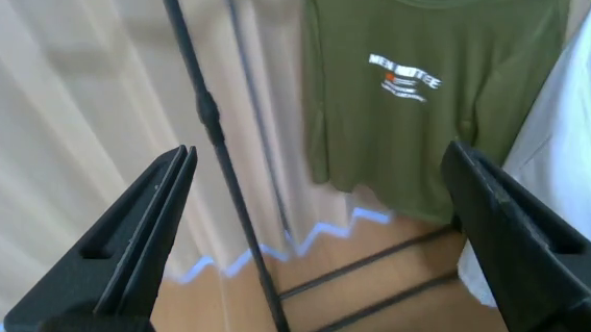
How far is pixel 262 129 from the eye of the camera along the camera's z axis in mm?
826

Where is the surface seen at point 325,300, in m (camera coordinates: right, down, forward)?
(0.097, 0.435, 1.081)

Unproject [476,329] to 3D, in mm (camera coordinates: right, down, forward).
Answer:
(542, 490, 992)

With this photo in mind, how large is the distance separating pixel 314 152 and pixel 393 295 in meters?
0.582

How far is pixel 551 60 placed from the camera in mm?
484

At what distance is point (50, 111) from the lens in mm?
681

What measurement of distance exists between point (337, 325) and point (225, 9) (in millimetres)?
903

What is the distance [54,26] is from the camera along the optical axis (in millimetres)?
594

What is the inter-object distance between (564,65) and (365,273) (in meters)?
0.843

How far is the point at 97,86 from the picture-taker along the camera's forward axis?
27.51 inches

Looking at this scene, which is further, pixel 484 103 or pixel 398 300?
pixel 398 300

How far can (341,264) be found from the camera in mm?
1160

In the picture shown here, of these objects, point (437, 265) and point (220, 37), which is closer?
point (220, 37)

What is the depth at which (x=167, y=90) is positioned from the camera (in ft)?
2.357

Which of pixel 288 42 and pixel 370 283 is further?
pixel 370 283

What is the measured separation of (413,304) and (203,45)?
95.0cm

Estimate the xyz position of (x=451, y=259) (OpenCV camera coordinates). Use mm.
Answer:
(529, 318, 1134)

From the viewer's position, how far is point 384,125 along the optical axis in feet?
2.234

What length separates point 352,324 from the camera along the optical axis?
1.015 meters

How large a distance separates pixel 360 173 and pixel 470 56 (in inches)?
13.96

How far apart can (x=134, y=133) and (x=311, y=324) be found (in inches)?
29.56
